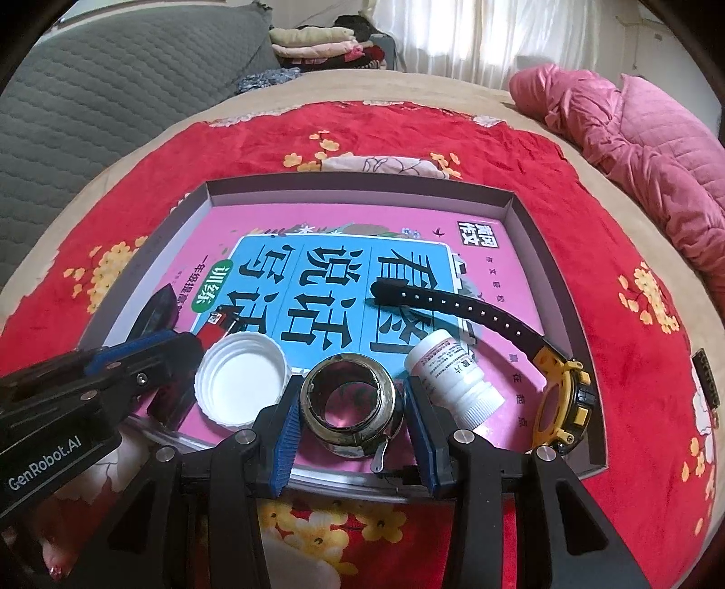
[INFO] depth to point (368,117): 15.0 inches
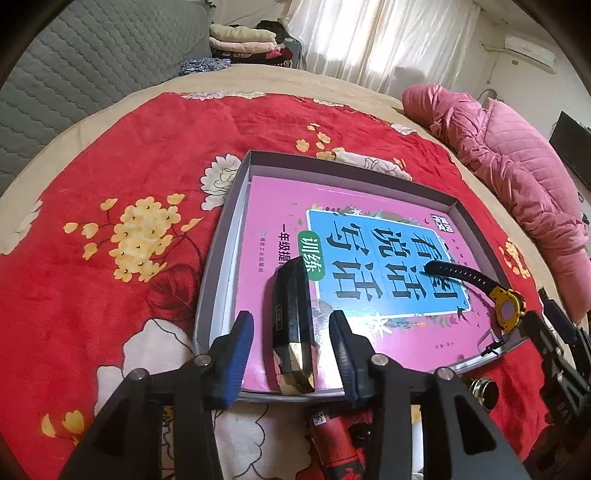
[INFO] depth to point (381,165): 11.7 inches
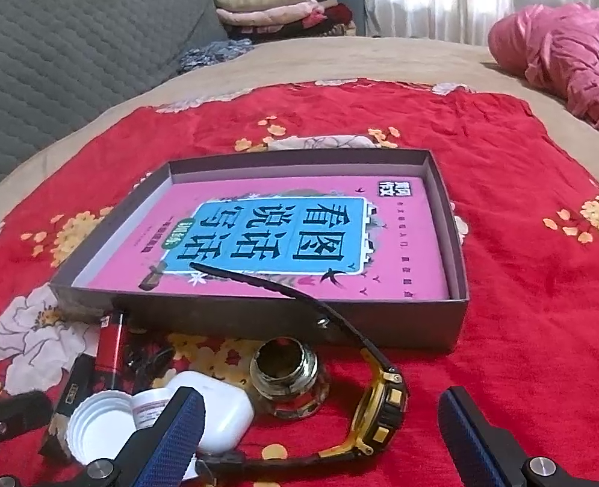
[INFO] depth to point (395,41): 55.0 inches
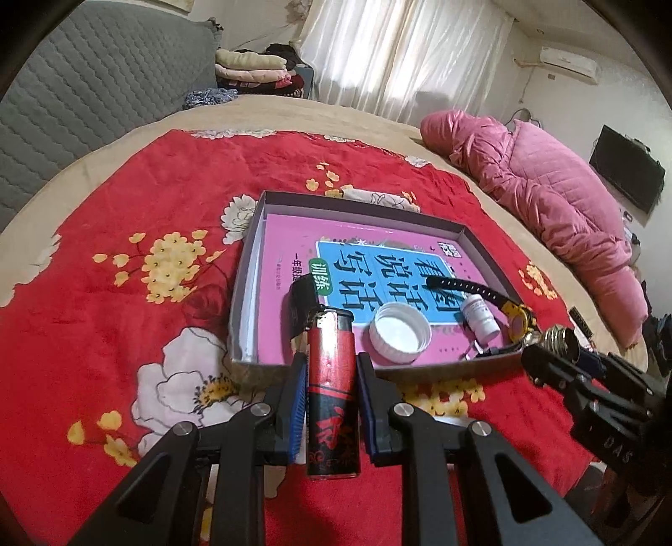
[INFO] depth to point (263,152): 16.9 inches
